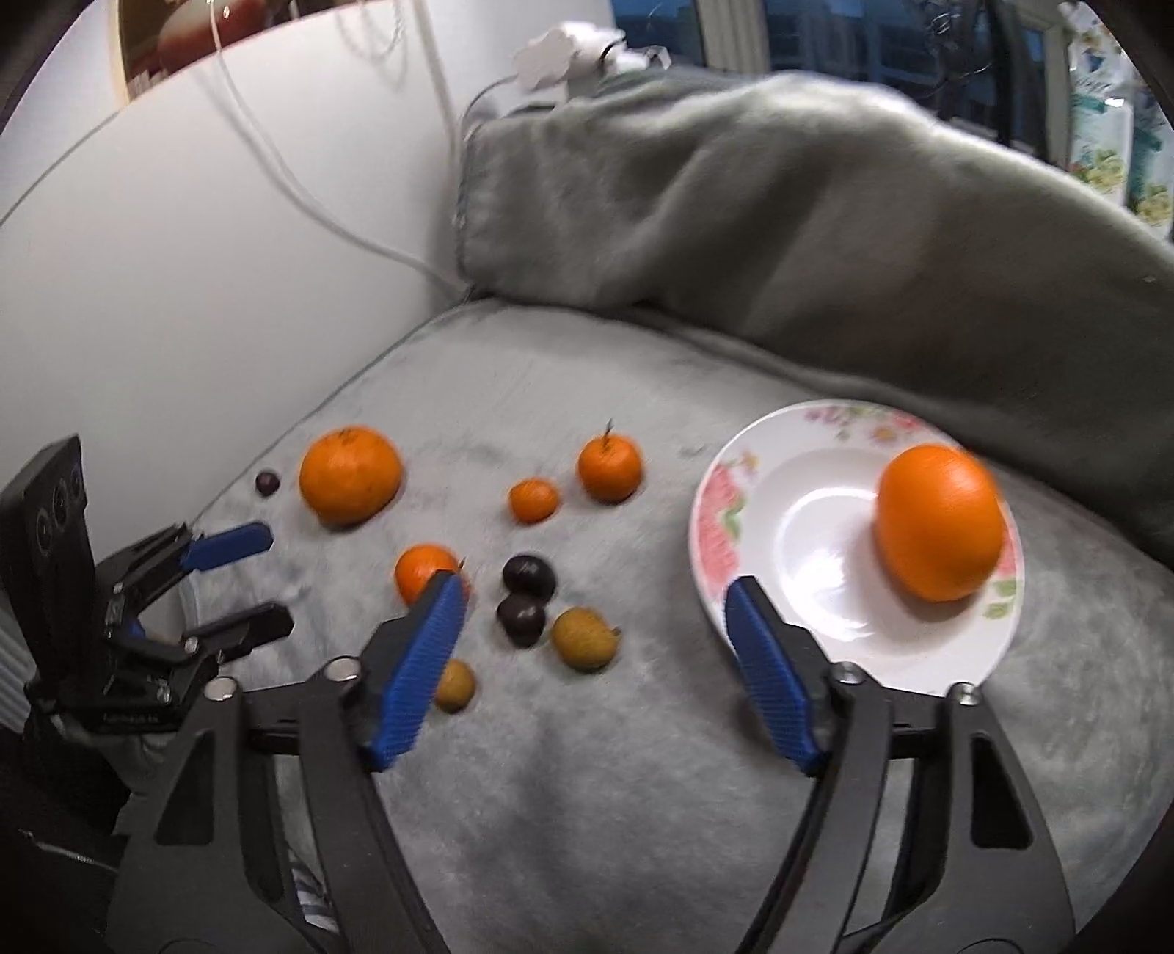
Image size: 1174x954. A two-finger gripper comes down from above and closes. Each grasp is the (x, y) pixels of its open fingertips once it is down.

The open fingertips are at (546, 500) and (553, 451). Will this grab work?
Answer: No

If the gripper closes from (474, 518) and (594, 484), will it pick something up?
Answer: No

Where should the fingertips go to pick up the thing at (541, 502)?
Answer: [[534, 470], [537, 547]]

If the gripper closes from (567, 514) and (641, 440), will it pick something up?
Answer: Yes

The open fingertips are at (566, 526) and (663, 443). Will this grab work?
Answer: Yes

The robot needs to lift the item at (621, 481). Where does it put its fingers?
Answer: [[561, 487], [662, 470]]

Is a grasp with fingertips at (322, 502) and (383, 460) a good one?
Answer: No

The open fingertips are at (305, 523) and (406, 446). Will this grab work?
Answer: Yes

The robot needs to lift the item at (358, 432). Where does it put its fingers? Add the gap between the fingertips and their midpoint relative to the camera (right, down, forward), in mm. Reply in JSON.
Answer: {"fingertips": [[302, 514], [406, 448]], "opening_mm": 87, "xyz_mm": [-158, 12, 272]}

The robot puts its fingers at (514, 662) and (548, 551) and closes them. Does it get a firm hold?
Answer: Yes

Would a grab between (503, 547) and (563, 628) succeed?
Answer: No

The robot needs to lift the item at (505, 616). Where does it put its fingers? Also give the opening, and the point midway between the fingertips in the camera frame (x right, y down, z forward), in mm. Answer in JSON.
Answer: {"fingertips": [[511, 669], [541, 545]], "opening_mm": 69, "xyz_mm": [-31, 68, 210]}

